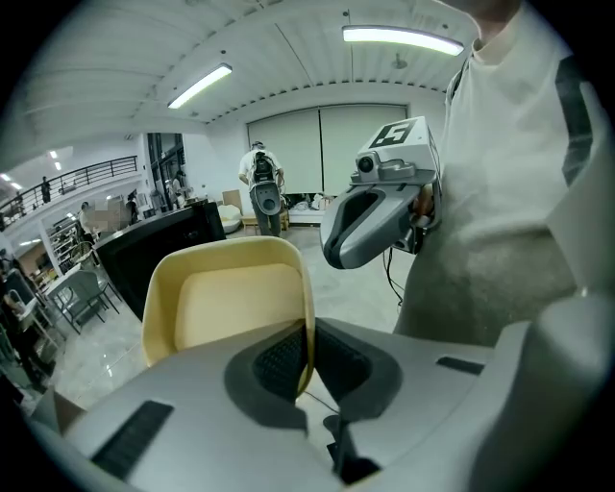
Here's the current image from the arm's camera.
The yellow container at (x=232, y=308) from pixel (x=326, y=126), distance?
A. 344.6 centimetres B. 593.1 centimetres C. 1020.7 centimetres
A
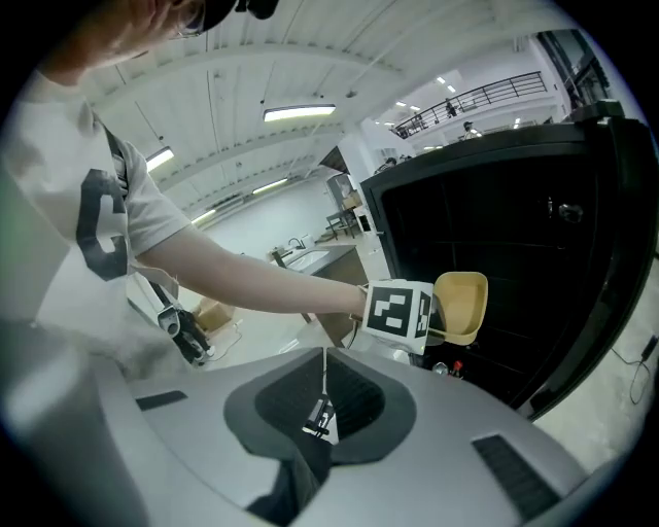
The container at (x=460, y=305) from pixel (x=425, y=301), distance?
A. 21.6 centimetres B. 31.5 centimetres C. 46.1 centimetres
A
